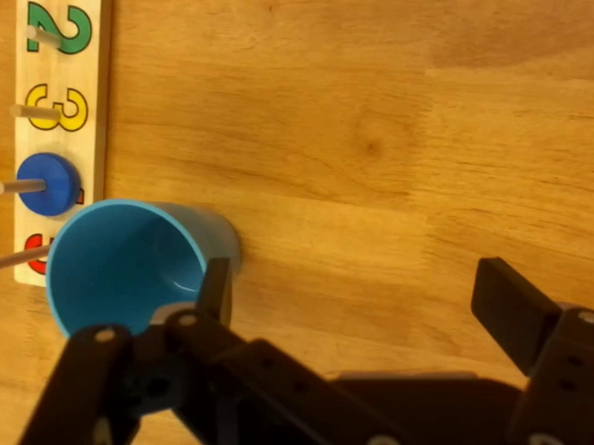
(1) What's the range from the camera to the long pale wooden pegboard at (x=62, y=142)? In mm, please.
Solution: 264 mm
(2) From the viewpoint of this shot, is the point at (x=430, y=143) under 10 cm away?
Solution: no
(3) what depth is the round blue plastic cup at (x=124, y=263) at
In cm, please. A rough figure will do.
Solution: 24 cm
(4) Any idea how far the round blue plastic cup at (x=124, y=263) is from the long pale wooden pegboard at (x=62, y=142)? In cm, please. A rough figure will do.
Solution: 9 cm
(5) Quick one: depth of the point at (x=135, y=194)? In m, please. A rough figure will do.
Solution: 0.27 m
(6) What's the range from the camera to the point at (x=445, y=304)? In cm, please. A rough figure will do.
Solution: 25 cm
